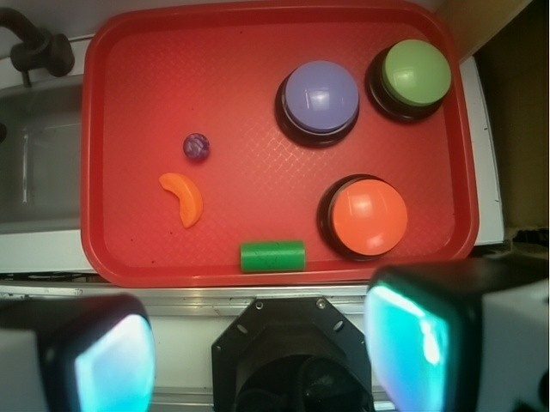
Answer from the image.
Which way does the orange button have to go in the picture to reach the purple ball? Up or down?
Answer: up
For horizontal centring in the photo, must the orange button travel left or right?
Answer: left
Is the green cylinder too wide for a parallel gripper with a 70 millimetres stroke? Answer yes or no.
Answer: no
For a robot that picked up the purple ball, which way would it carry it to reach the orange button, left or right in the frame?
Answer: right
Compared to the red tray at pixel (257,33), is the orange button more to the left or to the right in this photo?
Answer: right
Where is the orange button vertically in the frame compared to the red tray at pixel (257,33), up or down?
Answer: down
